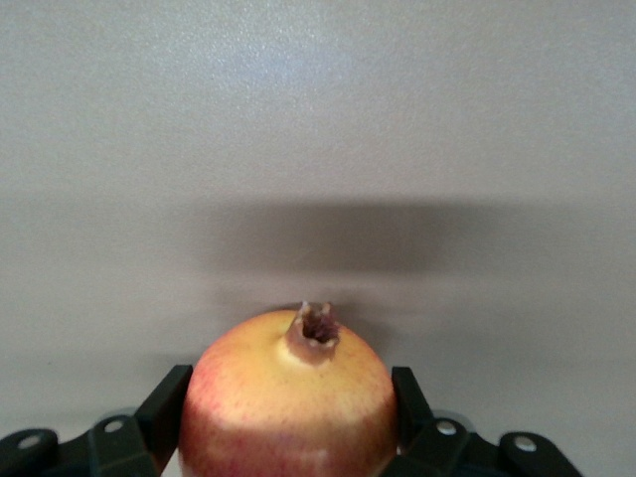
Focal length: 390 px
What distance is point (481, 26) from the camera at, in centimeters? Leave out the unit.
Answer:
14
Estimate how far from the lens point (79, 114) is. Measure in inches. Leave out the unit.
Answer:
6
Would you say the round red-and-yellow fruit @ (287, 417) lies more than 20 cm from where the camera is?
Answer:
No.
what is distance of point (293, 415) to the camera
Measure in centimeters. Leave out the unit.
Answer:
11
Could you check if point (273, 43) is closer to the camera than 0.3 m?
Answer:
Yes.
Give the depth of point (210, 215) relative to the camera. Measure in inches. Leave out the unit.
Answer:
6
